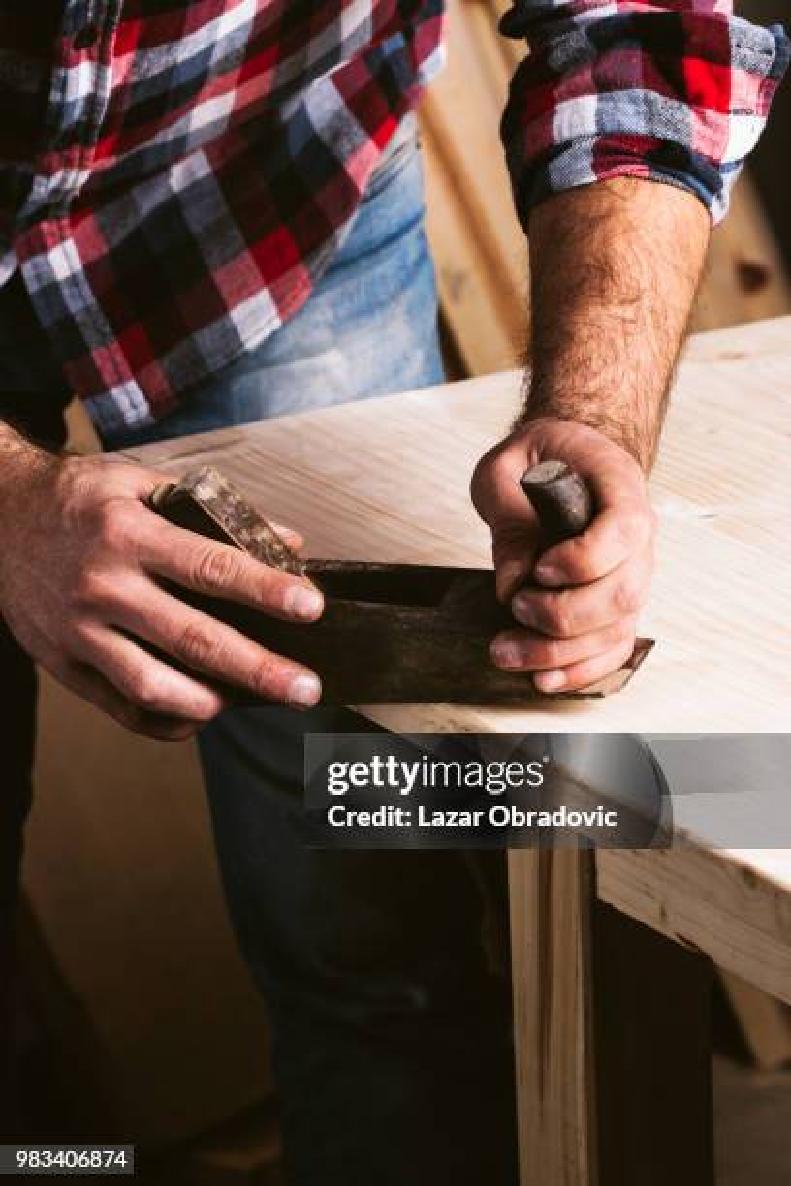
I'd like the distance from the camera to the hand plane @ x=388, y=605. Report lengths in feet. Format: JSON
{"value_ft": 3.3}

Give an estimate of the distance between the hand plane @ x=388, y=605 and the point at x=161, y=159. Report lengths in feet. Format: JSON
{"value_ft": 1.6}

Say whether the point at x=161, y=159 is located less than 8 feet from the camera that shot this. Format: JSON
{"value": true}

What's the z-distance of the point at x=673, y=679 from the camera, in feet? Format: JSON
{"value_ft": 3.3}

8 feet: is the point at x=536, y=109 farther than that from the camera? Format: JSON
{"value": false}

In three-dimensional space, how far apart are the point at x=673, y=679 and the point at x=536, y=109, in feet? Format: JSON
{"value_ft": 1.3}

